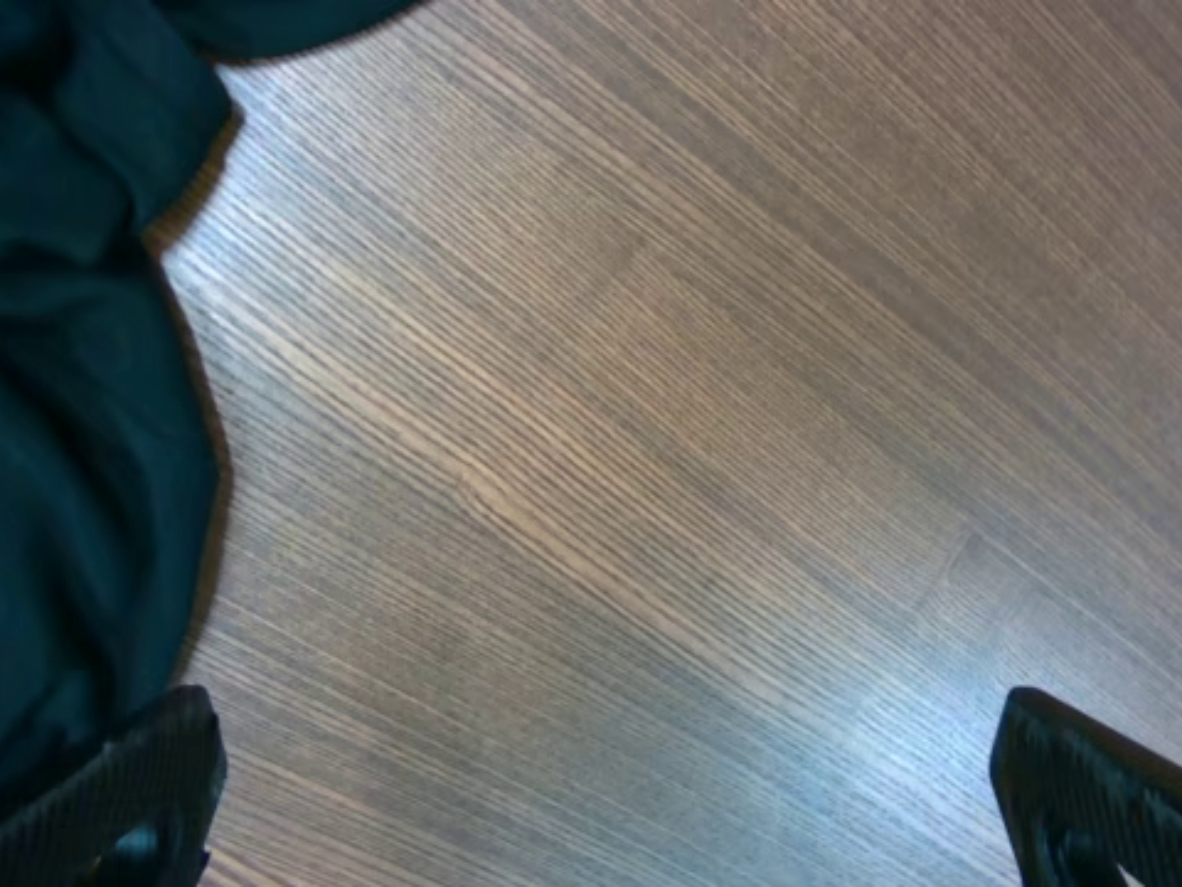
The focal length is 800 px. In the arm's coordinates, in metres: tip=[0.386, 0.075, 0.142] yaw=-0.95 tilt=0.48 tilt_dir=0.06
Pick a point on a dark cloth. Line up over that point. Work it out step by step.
Dark cloth: at (25, 112)
Spot straight below the gripper: (472, 529)
Gap right in the image ≈ -0.109 m
Gap up in the image ≈ 0.107 m
Image right, in the arm's axes = (cos(yaw), sin(yaw)) = (cos(-0.95), sin(-0.95)) = (0.582, -0.813)
Image up, in the arm's axes = (-sin(yaw), cos(yaw)) = (0.813, 0.582)
Move = gap right × image right + gap up × image up = -0.109 × (0.582, -0.813) + 0.107 × (0.813, 0.582) = (0.024, 0.151) m
Goal = tip + move = (0.386, 0.075) + (0.024, 0.151) = (0.410, 0.226) m
Distance to move = √(0.024² + 0.151²) = 0.153 m
Lined up already (within 0.02 m)? 0.153 ≥ 0.02, so no
